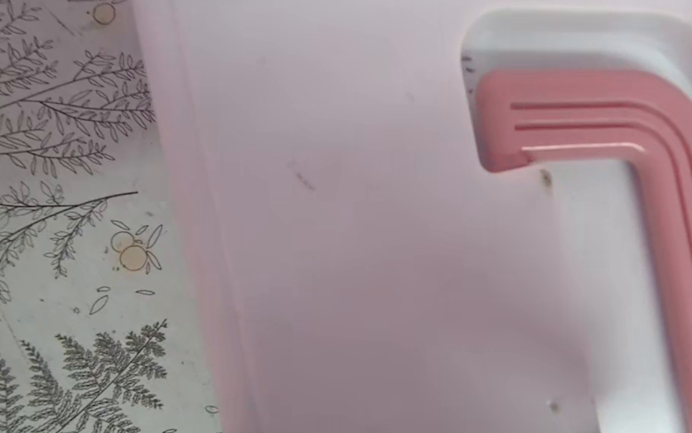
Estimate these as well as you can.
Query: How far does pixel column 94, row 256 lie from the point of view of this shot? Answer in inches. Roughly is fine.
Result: 9
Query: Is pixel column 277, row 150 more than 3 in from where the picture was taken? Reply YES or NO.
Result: YES
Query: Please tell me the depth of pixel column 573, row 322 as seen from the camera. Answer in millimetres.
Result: 104
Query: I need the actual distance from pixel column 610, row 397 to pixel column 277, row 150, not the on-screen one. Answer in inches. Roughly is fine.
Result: 4
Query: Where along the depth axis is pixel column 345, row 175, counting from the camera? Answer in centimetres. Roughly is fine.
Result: 10
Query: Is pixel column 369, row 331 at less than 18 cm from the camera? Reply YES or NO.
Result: YES
